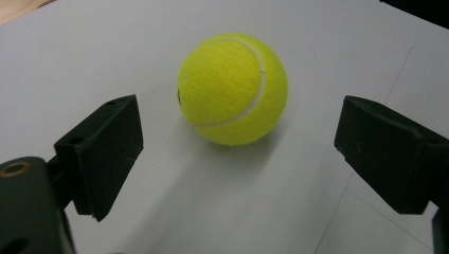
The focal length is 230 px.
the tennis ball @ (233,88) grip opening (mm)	61
